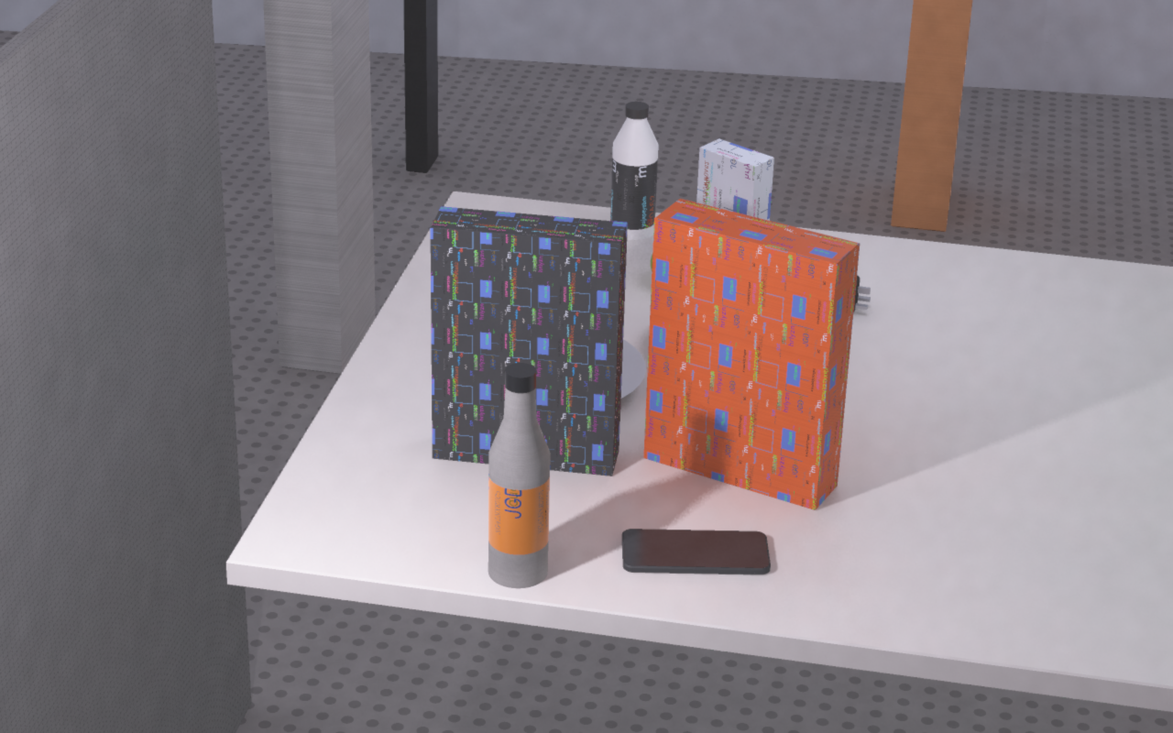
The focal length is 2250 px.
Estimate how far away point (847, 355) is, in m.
2.333
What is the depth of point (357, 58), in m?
4.377
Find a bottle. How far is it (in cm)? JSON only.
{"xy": [635, 173], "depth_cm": 290.0}
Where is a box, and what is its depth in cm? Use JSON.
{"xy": [533, 318], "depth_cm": 234.5}
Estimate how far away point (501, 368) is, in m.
2.379
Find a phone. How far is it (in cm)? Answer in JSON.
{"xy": [696, 552], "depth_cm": 228.2}
